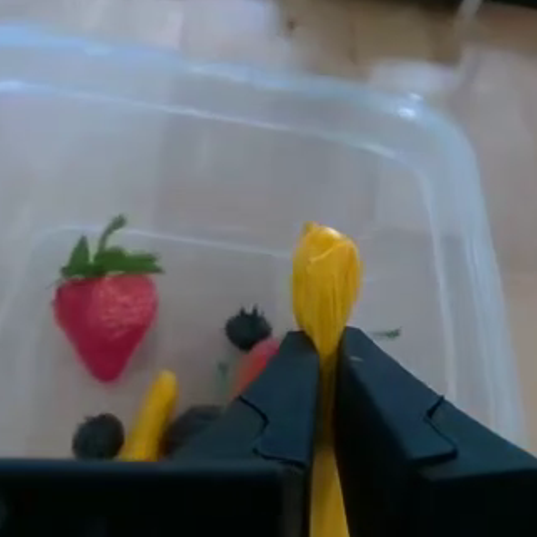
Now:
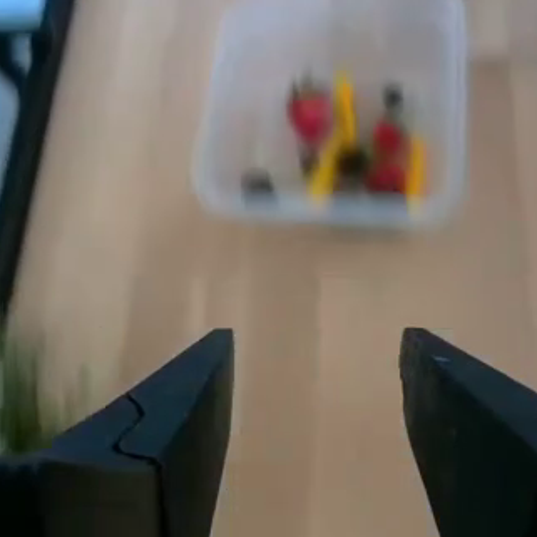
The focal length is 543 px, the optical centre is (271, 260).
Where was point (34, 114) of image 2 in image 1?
out of view
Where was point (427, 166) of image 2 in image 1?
hidden
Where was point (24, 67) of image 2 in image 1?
out of view
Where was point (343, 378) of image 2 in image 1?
out of view
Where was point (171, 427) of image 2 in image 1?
on the gripper
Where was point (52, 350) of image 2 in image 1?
out of view
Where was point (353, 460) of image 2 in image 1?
out of view
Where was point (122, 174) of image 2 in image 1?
out of view
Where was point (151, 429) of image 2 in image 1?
on the gripper
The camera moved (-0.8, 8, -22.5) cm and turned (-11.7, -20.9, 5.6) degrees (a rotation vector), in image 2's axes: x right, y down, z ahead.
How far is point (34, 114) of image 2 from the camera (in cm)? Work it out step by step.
In image 1: out of view, so can't triangulate
Depth ≈ 46.1 cm
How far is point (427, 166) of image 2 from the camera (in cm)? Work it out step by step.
In image 1: hidden, so can't triangulate
Depth ≈ 39.9 cm
